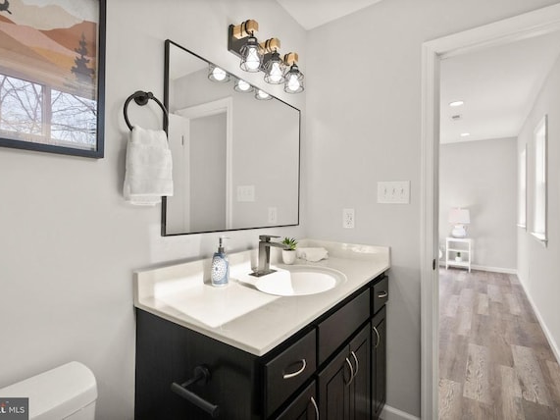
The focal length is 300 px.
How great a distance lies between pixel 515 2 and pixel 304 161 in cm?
129

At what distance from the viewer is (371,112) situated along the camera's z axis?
5.81 ft

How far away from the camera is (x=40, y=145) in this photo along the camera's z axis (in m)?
0.81

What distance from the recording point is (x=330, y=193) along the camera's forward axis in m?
1.93

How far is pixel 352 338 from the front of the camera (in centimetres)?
126

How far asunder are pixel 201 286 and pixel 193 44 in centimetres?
103

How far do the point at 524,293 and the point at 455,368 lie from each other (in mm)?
2789

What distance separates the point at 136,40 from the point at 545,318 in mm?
3947

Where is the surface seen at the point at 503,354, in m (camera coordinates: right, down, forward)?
(1.83, 1.18, 2.46)

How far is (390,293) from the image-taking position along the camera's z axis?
67.5 inches

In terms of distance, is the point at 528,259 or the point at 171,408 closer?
the point at 171,408

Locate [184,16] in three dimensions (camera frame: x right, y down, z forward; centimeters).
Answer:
(-40, -81, 123)

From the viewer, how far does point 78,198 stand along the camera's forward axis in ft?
2.97

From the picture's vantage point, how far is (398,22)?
5.56ft

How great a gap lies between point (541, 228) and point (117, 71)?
4.17m

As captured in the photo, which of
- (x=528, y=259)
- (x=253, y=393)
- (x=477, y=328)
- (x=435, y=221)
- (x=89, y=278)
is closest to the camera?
(x=253, y=393)

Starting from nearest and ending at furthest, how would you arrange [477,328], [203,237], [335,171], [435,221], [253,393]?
[253,393]
[203,237]
[435,221]
[335,171]
[477,328]

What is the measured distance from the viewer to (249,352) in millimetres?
741

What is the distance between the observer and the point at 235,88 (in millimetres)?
1501

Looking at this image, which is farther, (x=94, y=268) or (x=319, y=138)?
(x=319, y=138)

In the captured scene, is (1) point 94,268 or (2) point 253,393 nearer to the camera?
(2) point 253,393

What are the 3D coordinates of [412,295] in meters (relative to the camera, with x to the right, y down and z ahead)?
(0.73, 0.47, 1.65)

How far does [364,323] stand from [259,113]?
4.00ft
